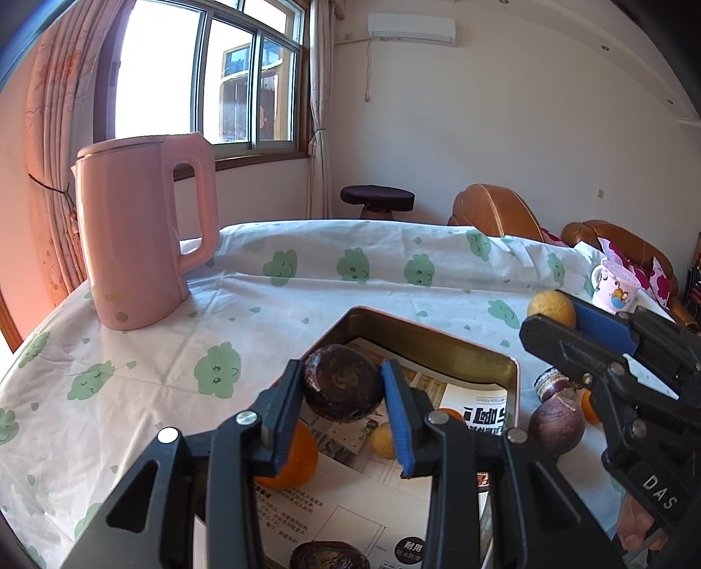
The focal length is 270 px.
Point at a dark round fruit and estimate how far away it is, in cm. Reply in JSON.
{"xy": [341, 386], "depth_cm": 10.4}
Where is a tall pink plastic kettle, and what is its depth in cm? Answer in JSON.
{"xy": [135, 261], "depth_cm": 22.8}
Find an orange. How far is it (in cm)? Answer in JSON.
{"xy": [298, 471], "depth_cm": 12.2}
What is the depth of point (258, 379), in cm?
21.0
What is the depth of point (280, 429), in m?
0.07
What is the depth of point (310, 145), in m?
2.01
